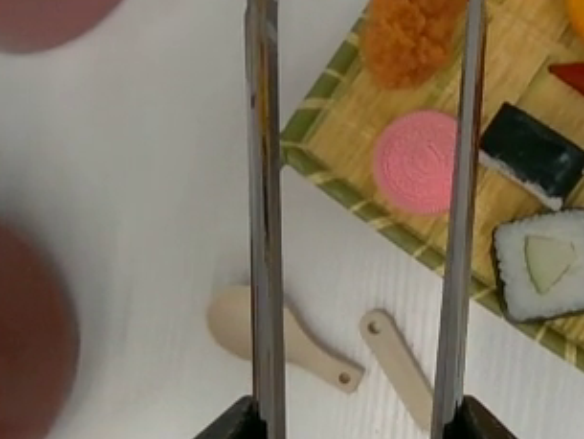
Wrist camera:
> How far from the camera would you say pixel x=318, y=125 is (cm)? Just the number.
33.0
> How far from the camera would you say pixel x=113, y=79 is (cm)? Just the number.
38.1
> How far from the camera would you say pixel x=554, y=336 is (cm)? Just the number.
29.9
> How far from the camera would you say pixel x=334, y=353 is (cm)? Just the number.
34.0
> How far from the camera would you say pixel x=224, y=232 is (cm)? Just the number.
35.9
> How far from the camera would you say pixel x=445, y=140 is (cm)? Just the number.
31.5
